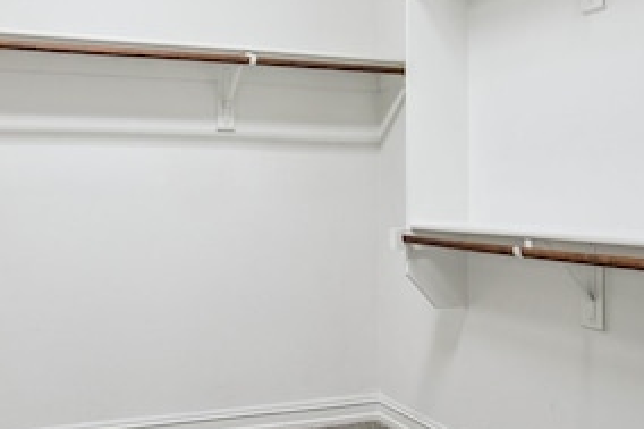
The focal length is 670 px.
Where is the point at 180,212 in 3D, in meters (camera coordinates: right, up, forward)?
(-0.55, 0.01, 2.55)

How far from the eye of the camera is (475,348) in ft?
8.20

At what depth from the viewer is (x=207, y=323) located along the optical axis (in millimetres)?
2615

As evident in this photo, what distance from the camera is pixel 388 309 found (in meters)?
2.90

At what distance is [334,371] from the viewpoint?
2886 millimetres

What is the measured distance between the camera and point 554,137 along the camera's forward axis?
218 cm

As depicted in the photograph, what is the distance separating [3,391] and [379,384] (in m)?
1.52

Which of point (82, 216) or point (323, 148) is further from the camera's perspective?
point (323, 148)

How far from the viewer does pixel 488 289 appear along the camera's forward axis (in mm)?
2436

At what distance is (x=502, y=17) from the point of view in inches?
91.6

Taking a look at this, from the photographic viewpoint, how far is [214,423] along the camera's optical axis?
264 centimetres

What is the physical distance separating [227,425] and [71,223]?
1.00 metres

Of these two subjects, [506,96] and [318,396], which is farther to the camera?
[318,396]

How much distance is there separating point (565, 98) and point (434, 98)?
42 centimetres

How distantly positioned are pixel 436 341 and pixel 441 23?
45.5 inches

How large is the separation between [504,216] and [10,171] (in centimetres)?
169

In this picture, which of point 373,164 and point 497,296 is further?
point 373,164

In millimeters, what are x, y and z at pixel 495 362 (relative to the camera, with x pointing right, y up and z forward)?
(555, -486, 2425)

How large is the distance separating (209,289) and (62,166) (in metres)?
0.74

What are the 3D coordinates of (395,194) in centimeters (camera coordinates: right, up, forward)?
(28, 9, 283)

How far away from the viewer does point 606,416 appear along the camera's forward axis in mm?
2070
